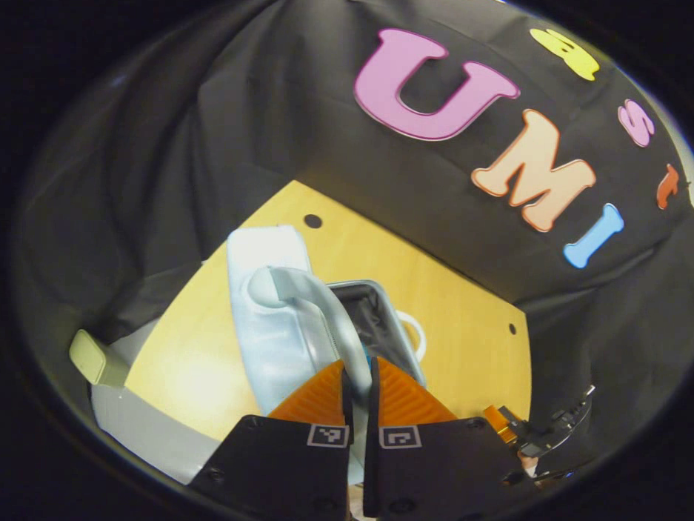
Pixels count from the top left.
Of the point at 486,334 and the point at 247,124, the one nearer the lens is the point at 247,124.
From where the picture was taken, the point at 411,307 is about 654 mm away.
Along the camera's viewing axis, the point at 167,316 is 352 mm out.
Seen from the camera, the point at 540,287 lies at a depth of 676 mm.
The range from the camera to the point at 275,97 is 465 mm.
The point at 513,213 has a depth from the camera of 510 mm.
